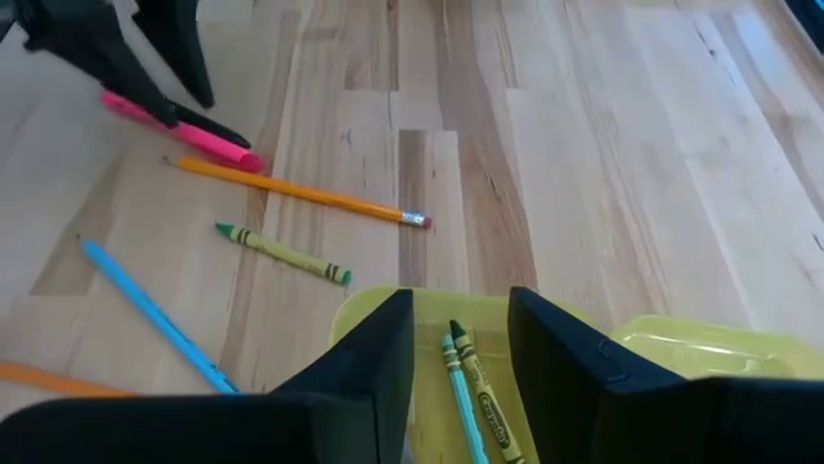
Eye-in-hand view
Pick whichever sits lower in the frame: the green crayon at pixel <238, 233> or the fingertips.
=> The fingertips are lower in the frame.
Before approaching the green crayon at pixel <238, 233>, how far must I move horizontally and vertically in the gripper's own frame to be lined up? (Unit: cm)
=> Move the gripper 12.6 cm to the left and 3.8 cm down.
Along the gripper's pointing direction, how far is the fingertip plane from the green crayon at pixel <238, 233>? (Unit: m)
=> Something like 0.154 m.
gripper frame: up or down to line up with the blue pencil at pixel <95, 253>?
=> In the end effector's frame, pointing straight at the blue pencil at pixel <95, 253> requires the gripper to move down.
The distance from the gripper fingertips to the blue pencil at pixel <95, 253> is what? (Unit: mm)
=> I estimate 255 mm.
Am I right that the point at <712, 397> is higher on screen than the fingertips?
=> No.
